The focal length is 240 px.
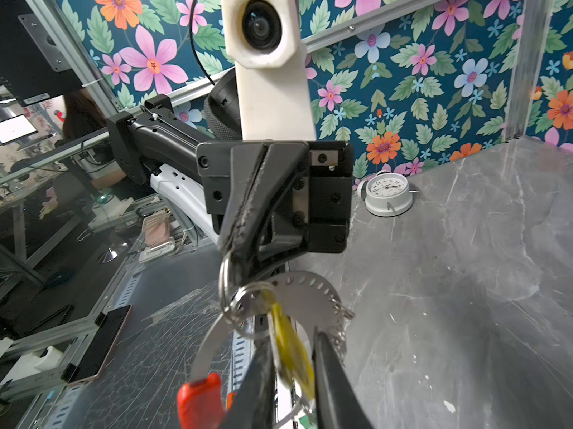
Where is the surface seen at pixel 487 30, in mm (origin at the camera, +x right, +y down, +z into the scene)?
(499, -429, 571)

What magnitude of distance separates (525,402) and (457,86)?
0.670 metres

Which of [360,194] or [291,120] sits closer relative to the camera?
[291,120]

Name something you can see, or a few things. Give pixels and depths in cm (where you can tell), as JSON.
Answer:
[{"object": "small wire ring", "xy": [225, 276]}, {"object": "blurred yellow tag", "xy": [295, 365], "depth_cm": 7.7}]

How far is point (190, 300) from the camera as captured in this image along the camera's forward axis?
598 millimetres

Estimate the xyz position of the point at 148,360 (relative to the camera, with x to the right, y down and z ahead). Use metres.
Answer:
(-0.281, 0.281, 0.511)

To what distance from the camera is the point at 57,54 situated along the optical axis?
613 millimetres

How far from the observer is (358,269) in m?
0.512

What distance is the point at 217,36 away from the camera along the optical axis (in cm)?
54.1

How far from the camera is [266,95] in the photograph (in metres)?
0.143

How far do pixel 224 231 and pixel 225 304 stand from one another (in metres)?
0.025

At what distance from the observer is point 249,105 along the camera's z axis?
0.147m

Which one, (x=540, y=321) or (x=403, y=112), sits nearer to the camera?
(x=540, y=321)

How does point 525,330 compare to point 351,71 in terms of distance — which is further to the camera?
point 351,71

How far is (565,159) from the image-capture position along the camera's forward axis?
0.539 m

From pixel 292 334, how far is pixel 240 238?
0.038 meters

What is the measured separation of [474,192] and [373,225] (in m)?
0.242

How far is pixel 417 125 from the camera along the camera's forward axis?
68.6 centimetres
